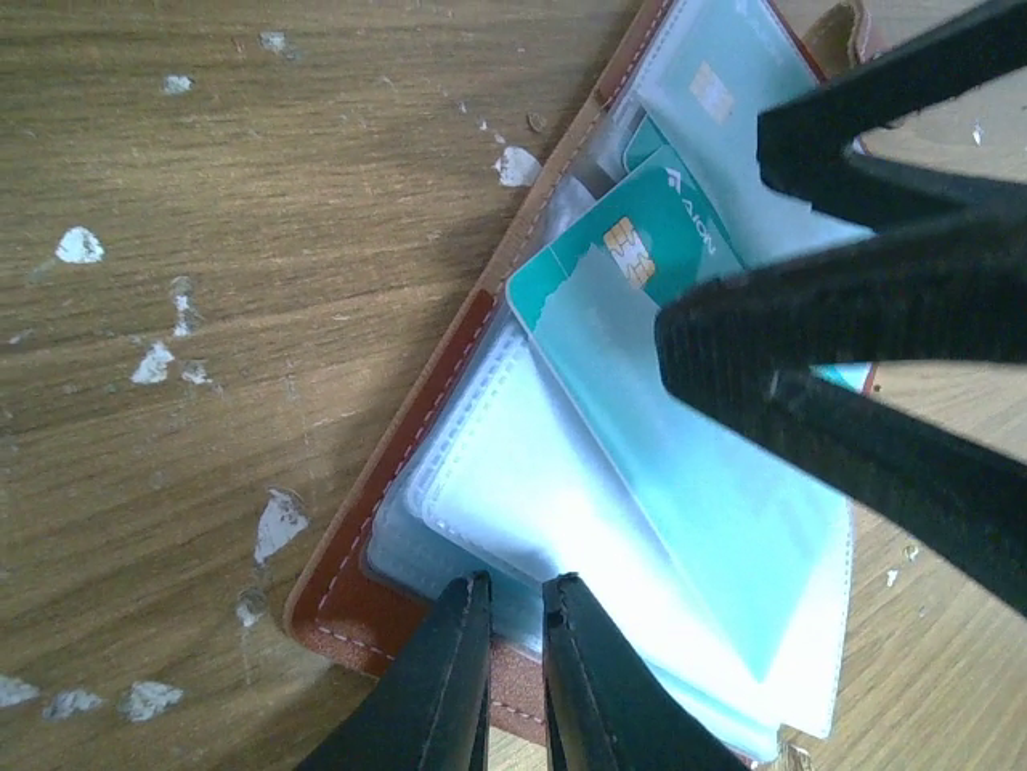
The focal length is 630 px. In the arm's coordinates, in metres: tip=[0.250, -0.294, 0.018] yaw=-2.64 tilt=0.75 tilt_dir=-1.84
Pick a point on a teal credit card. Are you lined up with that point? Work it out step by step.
Teal credit card: at (740, 522)
Going straight down, the gripper lands at: (516, 618)
Offset right in the picture ≈ 0.045 m
Offset up in the picture ≈ 0.011 m
Picture right, in the arm's axes = (cos(yaw), sin(yaw)) = (cos(-2.64), sin(-2.64)) = (-0.877, -0.481)
Picture up, in the arm's axes = (-sin(yaw), cos(yaw)) = (0.481, -0.877)
Move = offset right × picture right + offset up × picture up = 0.045 × (-0.877, -0.481) + 0.011 × (0.481, -0.877) = (-0.034, -0.031) m
New position = tip + move = (0.250, -0.294) + (-0.034, -0.031) = (0.216, -0.325) m
Distance to move = √((-0.034)² + (-0.031)²) = 0.046 m
Lined up (within 0.02 m)? 0.046 ≥ 0.02, so no
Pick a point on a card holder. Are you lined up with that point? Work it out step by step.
Card holder: at (347, 617)
Going straight down, the gripper lands at: (516, 618)
Offset right in the picture ≈ -0.025 m
Offset up in the picture ≈ 0.002 m
Picture right, in the arm's axes = (cos(yaw), sin(yaw)) = (cos(-2.64), sin(-2.64)) = (-0.877, -0.481)
Picture up, in the arm's axes = (-sin(yaw), cos(yaw)) = (0.481, -0.877)
Move = offset right × picture right + offset up × picture up = -0.025 × (-0.877, -0.481) + 0.002 × (0.481, -0.877) = (0.023, 0.010) m
New position = tip + move = (0.250, -0.294) + (0.023, 0.010) = (0.273, -0.284) m
Distance to move = √(0.023² + 0.010²) = 0.025 m
Lined up (within 0.02 m)? 0.025 ≥ 0.02, so no
